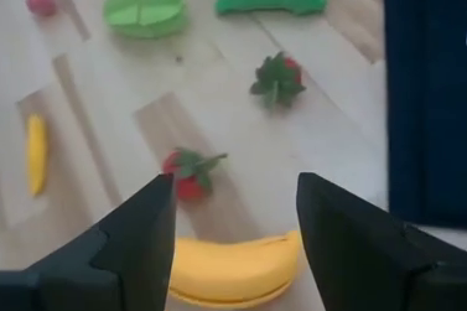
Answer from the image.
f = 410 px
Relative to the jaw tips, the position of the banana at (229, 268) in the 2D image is lower.
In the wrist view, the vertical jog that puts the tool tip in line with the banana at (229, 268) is 10.1 cm down.
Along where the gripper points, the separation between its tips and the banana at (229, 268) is 8.5 cm.
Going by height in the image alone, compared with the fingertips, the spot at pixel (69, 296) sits lower.
